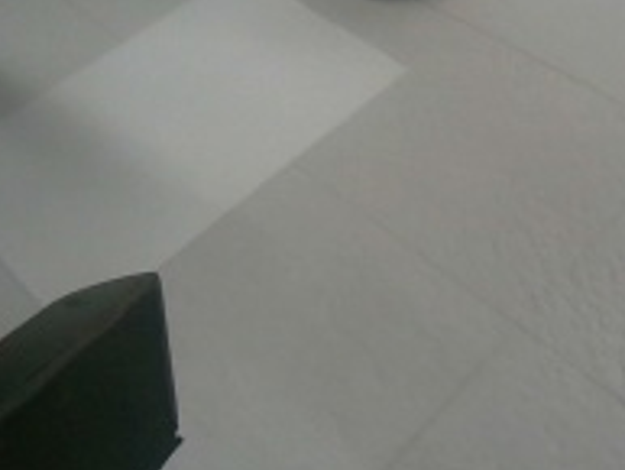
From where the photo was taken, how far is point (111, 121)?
28.4cm

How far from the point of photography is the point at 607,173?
21.9cm

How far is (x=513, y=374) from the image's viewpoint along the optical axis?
0.189 meters

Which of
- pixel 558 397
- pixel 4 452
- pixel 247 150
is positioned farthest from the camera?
pixel 247 150

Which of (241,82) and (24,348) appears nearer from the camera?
(24,348)

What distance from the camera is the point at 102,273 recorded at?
0.799 ft

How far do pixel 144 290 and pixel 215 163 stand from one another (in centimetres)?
18.3

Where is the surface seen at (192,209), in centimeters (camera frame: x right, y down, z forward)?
(-3.9, -0.9, 25.0)

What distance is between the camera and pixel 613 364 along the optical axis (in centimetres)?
18.3

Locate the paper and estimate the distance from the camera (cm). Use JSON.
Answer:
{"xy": [170, 131], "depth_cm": 27.4}

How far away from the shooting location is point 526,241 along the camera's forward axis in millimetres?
212

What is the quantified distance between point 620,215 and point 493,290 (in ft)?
0.158

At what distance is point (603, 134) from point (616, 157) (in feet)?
0.035

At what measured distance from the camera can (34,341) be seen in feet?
0.231

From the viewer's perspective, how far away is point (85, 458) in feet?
0.224

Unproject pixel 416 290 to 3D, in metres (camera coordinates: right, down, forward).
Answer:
(0.032, 0.017, 0.212)

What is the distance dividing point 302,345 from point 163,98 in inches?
4.87

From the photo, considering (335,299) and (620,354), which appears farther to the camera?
(335,299)
